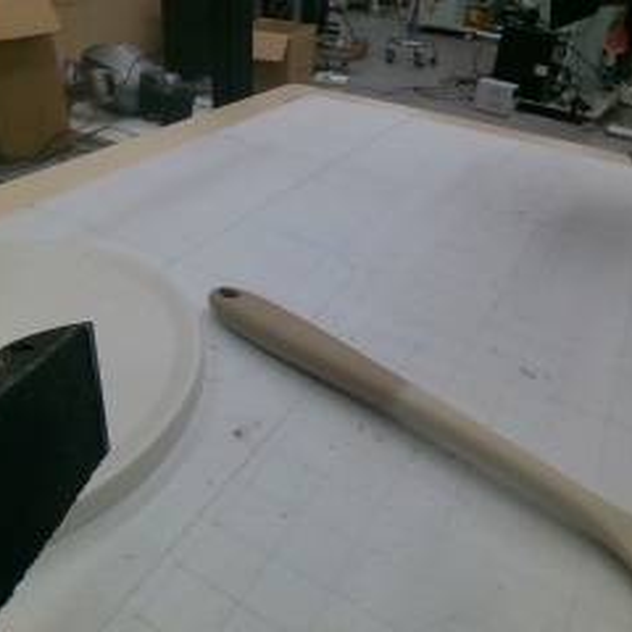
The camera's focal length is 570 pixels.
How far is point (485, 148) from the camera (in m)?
0.569
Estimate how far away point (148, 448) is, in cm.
21.6
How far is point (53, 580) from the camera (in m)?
0.181
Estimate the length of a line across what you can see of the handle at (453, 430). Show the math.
Physical size ≈ 21.0 cm
Endpoints: (212, 293), (626, 529)
Apparent size = sqrt((626 - 212)^2 + (529 - 293)^2) = 477 px
